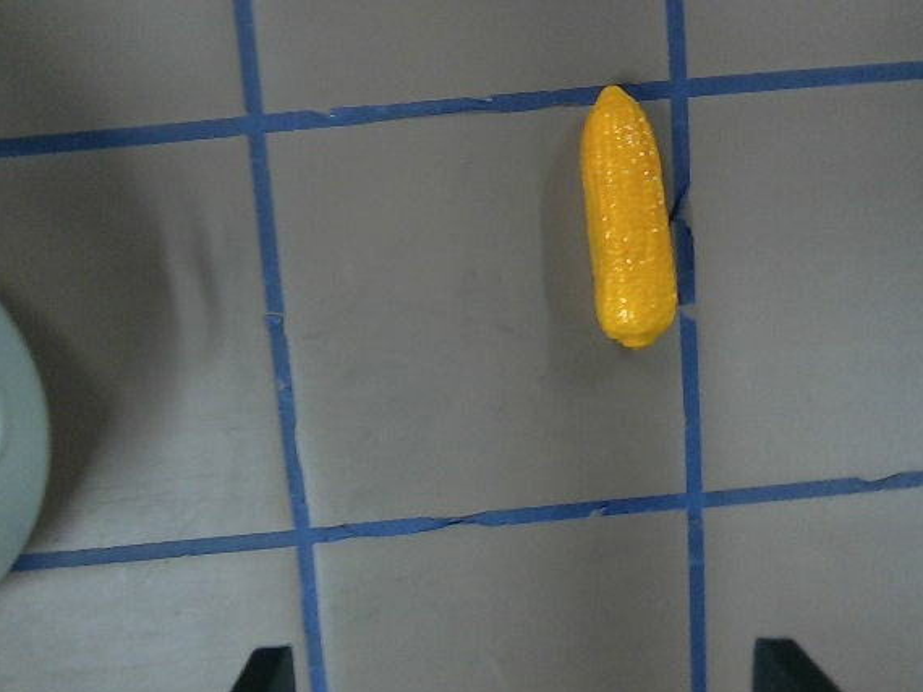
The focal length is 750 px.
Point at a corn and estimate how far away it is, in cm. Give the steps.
Pixel: (627, 217)
Opposite edges: (613, 86), (642, 347)
Size in the image = sqrt((642 - 613)**2 + (347 - 86)**2) = 263 px
Real size ~ 13.8 cm
Depth = focal length * real size / size in the image = 750 * 13.8 / 263 = 39.4 cm
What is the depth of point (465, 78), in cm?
41.0
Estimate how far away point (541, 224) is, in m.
0.424
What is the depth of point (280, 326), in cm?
42.8
